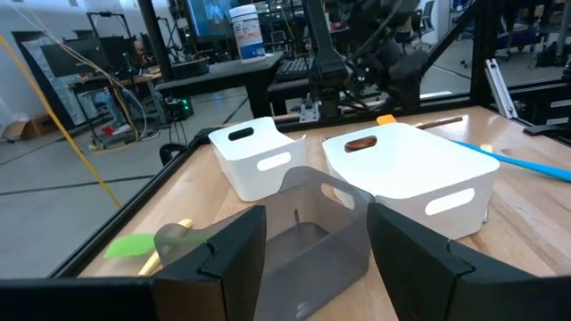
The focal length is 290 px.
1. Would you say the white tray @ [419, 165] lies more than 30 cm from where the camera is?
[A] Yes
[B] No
A
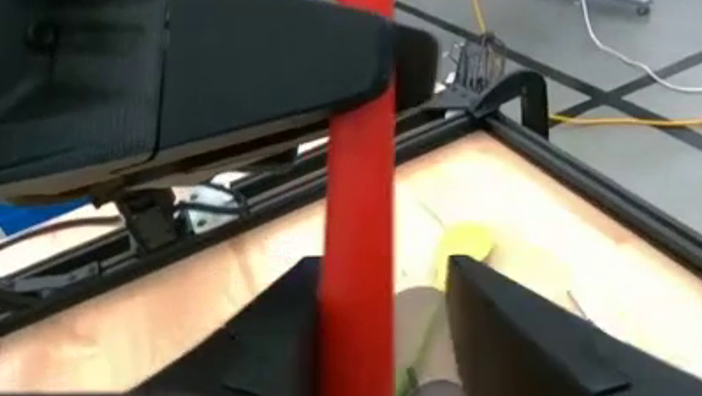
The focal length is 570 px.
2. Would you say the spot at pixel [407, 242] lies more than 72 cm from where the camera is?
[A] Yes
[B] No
B
